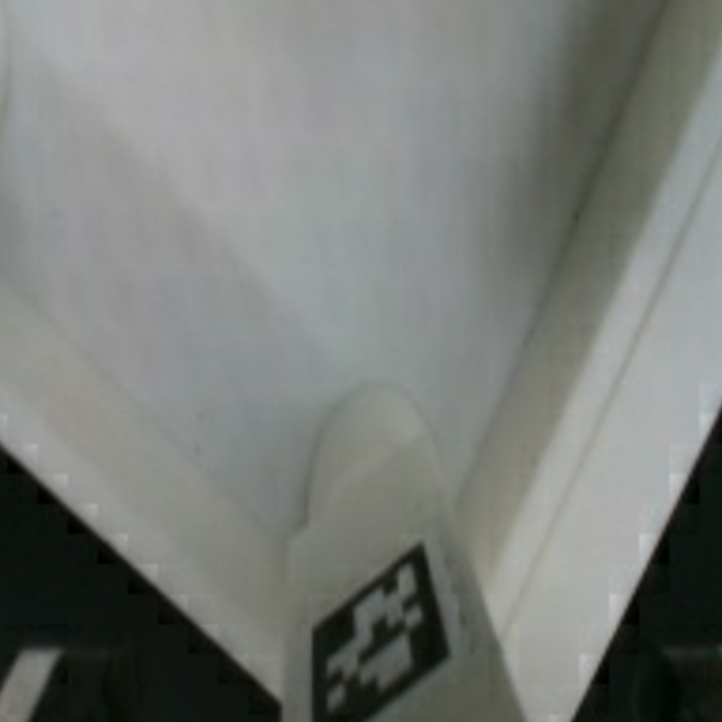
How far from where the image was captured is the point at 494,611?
12.9cm

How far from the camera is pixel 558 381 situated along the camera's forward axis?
129mm

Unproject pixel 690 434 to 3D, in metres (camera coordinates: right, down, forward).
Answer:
(0.068, 0.009, 0.126)

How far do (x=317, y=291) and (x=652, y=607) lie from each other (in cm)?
10.3

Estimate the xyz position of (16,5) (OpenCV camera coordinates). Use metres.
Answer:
(-0.073, -0.043, 0.126)

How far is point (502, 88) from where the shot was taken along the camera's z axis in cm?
13.8

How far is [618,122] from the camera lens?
14.1 cm

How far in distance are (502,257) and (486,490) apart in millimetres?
32

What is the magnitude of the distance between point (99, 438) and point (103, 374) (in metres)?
0.02

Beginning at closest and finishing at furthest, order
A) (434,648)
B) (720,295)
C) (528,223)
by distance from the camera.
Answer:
1. (434,648)
2. (720,295)
3. (528,223)

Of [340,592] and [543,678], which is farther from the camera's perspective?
[543,678]

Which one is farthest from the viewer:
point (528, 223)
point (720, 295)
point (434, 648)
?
point (528, 223)

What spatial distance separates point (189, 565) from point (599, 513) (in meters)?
0.09

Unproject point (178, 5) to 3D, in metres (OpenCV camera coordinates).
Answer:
(-0.040, -0.043, 0.129)

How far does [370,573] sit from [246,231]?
2.38 inches

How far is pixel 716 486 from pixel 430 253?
0.09m

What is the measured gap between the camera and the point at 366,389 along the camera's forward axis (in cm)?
14.5

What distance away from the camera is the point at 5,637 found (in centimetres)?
15.0

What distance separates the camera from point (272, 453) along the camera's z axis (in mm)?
146

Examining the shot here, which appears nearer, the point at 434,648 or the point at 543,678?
the point at 434,648

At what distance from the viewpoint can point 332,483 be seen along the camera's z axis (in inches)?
4.94

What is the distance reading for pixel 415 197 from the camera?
14.0cm

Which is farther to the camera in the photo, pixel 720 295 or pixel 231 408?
pixel 231 408
